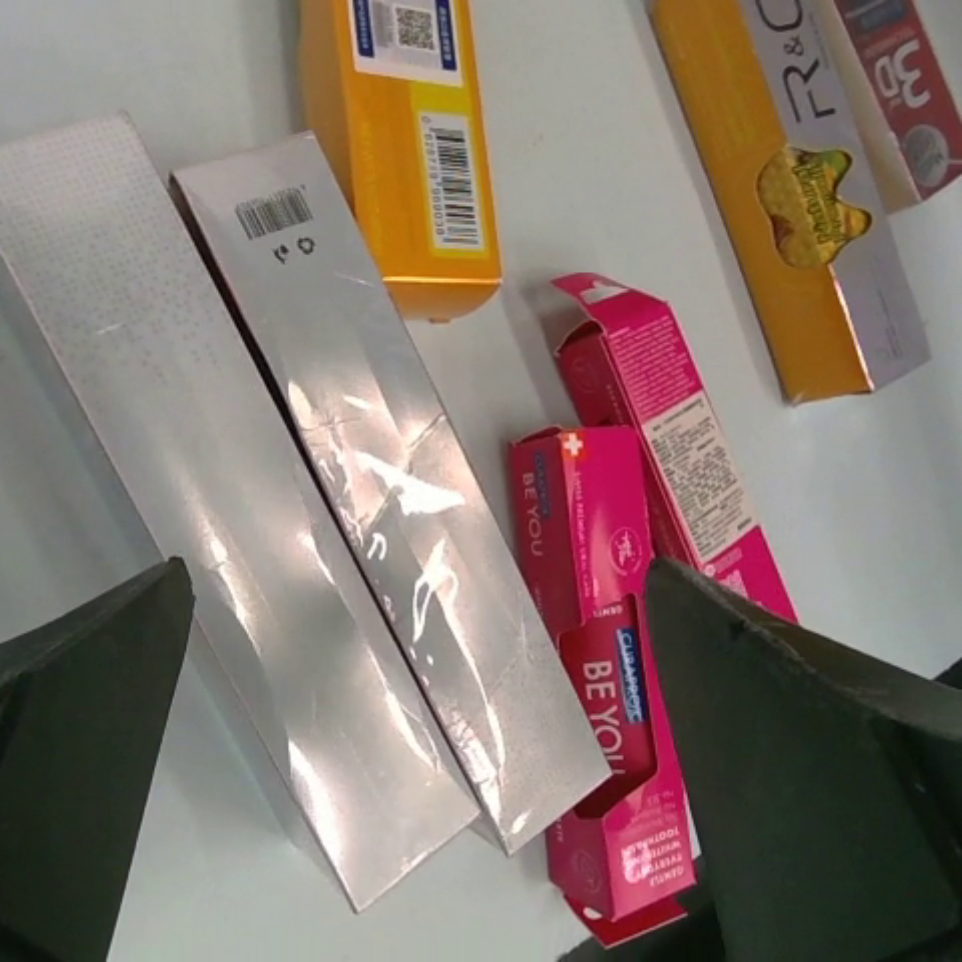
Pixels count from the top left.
[request] Relative to where the hand is now, is the slanted pink carton at x=620, y=852 left or right?
[reply] Right
